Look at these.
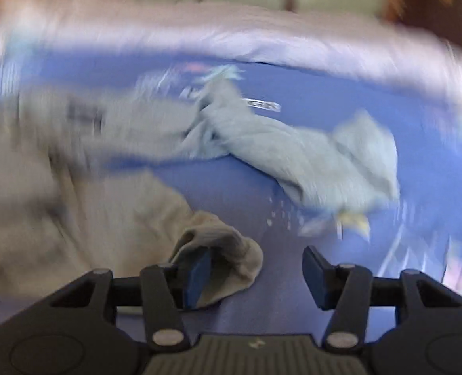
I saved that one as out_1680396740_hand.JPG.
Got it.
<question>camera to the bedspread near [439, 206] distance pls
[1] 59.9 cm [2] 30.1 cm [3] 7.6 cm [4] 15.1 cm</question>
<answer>[2]</answer>
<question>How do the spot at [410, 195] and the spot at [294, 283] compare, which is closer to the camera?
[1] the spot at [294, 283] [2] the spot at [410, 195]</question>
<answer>[1]</answer>
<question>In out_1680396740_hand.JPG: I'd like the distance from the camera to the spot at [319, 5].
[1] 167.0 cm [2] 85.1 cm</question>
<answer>[1]</answer>
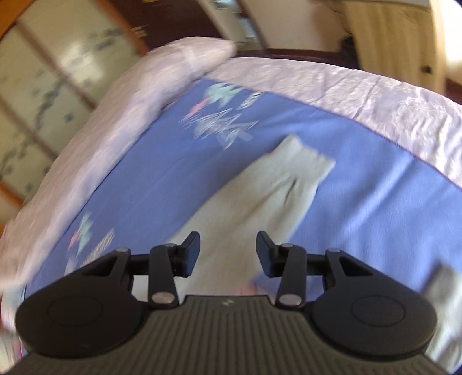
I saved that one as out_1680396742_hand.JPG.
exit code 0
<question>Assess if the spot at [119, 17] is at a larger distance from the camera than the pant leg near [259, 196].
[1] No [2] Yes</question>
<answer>[2]</answer>
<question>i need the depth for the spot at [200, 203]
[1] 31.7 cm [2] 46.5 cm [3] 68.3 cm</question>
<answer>[1]</answer>
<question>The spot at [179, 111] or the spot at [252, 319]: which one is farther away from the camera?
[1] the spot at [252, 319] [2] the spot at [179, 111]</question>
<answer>[2]</answer>
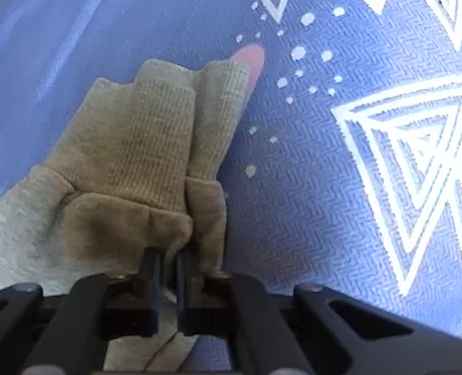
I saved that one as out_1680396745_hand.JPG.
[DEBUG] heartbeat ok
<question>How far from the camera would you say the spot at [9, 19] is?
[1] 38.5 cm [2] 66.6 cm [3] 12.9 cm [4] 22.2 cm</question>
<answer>[1]</answer>
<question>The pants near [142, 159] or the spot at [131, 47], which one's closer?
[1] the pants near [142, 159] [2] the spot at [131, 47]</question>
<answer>[1]</answer>
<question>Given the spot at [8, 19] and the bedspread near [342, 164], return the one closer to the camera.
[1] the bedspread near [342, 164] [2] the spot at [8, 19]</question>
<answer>[1]</answer>
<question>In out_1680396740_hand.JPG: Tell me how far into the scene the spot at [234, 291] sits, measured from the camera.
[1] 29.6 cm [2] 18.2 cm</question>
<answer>[2]</answer>
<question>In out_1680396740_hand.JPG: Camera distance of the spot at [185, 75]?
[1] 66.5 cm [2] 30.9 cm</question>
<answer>[1]</answer>
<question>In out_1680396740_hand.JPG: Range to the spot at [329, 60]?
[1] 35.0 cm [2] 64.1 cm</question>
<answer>[2]</answer>
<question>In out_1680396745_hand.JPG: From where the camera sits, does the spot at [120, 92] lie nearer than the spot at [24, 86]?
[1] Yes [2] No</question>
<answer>[1]</answer>
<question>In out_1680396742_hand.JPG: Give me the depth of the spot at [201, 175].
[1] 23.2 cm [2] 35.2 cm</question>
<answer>[2]</answer>
